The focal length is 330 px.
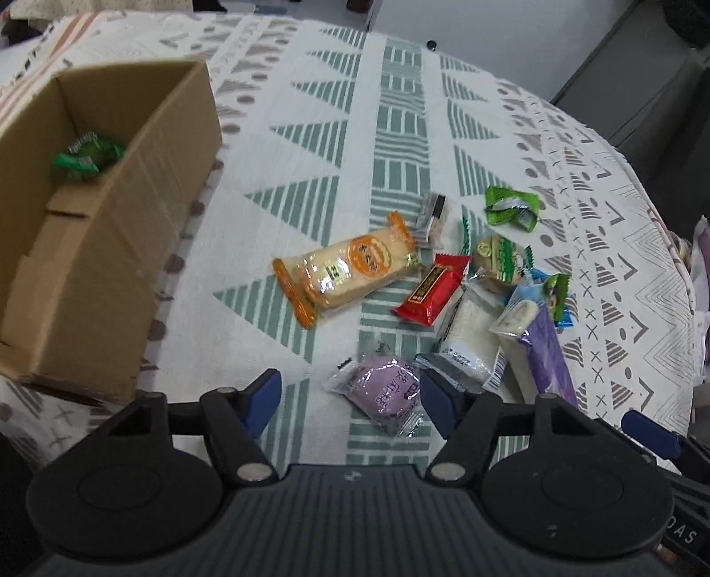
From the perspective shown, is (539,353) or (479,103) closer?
(539,353)

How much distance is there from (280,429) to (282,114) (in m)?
0.274

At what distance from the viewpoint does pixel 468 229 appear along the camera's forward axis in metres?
0.267

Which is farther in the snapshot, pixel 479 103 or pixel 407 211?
pixel 479 103

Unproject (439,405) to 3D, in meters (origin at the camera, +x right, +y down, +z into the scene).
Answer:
(0.033, 0.040, 0.115)

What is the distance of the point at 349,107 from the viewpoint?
306mm

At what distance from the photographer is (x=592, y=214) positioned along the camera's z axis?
13.34 inches

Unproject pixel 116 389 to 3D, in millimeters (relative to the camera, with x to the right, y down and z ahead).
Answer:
(-120, 47, 133)

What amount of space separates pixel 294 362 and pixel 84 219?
20.1 cm

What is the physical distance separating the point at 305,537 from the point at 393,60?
48.8 centimetres

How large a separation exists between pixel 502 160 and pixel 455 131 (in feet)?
0.209

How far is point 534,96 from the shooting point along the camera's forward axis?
41.9 centimetres

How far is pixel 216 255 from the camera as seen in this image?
215 mm

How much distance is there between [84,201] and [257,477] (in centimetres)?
26.4

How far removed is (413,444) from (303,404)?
76mm

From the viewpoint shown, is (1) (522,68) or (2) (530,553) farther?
(1) (522,68)

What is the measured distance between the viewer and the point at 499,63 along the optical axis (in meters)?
1.099

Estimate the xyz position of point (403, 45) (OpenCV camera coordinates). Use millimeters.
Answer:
(78, -374, 385)

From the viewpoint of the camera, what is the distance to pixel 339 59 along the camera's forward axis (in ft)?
1.114

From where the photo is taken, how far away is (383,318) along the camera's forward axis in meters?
0.229

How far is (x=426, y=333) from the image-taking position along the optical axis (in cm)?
23.0

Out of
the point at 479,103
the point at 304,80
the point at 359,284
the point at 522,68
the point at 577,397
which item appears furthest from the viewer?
the point at 522,68

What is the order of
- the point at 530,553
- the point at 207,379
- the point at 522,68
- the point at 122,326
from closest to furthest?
the point at 530,553, the point at 122,326, the point at 207,379, the point at 522,68
